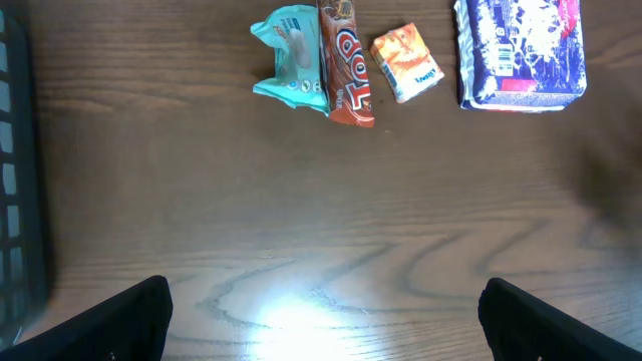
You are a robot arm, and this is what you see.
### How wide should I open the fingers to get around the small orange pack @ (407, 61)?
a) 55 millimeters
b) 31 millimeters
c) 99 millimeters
a)

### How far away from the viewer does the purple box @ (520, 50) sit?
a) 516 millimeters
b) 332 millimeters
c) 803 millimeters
b)

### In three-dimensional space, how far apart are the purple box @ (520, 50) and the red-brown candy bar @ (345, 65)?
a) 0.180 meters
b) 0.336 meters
a)

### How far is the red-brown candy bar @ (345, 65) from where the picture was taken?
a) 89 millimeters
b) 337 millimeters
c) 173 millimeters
b)

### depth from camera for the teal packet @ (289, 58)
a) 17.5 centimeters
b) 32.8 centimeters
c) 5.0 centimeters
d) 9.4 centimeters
b)

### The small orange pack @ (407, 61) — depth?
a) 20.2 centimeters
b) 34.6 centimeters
b)

